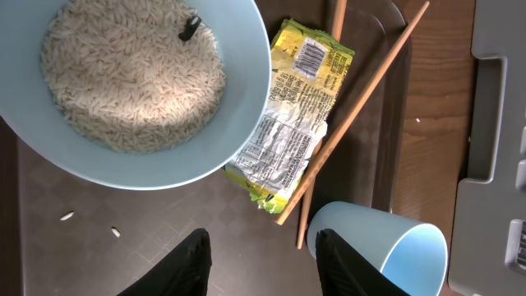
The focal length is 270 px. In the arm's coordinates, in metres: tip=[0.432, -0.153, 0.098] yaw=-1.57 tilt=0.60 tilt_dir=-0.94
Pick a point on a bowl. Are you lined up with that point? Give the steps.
Bowl: at (167, 168)
Where the gripper would land, going straight down: (192, 181)
Error right in the picture ≈ -0.021 m
Error up in the picture ≈ 0.016 m
Picture right, in the arm's axes = (cos(yaw), sin(yaw)) = (cos(-1.57), sin(-1.57)) = (0.001, -1.000)
Picture up, in the arm's axes = (-sin(yaw), cos(yaw)) = (1.000, 0.001)
Move = error right * picture right + error up * picture up = -0.021 * (0.001, -1.000) + 0.016 * (1.000, 0.001) = (0.016, 0.021) m
New position = tip + move = (0.432, -0.153) + (0.016, 0.021) = (0.448, -0.132) m
Distance to move = sqrt(0.016^2 + 0.021^2) = 0.026 m
Lined up (within 0.02 m)? 0.026 >= 0.02, so no
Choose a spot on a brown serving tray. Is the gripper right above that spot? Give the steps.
Brown serving tray: at (355, 180)
Where the gripper would land, going straight down: (192, 181)
Error right in the picture ≈ 0.155 m
Error up in the picture ≈ -0.016 m
Picture right, in the arm's axes = (cos(yaw), sin(yaw)) = (cos(-1.57), sin(-1.57)) = (0.001, -1.000)
Picture up, in the arm's axes = (-sin(yaw), cos(yaw)) = (1.000, 0.001)
Move = error right * picture right + error up * picture up = 0.155 * (0.001, -1.000) + (-0.016) * (1.000, 0.001) = (-0.016, -0.155) m
New position = tip + move = (0.432, -0.153) + (-0.016, -0.155) = (0.416, -0.308) m
Distance to move = sqrt((-0.016)^2 + (-0.155)^2) = 0.156 m
Lined up (within 0.02 m)? 0.156 >= 0.02, so no
